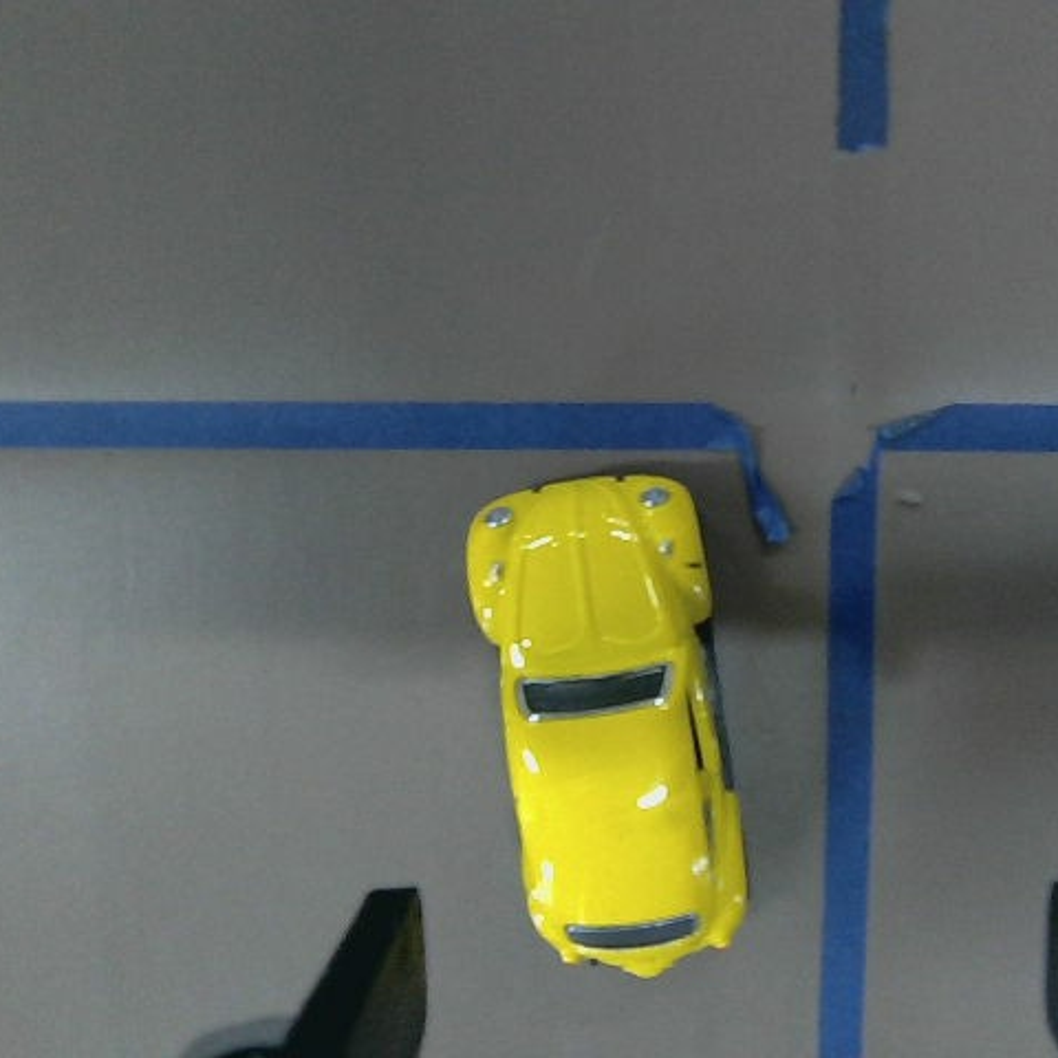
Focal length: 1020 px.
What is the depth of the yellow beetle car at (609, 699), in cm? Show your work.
Actual size ≈ 10.1 cm
Endpoints: (570, 482), (659, 970)
Size in the image = sqrt((659 - 570)^2 + (970 - 482)^2) = 496 px
Distance = focal length * actual size / size in the image = 1020 * 10.1 / 496 = 20.8 cm
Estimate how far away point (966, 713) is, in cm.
22.4
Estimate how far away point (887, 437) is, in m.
0.214
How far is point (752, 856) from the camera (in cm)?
23.2
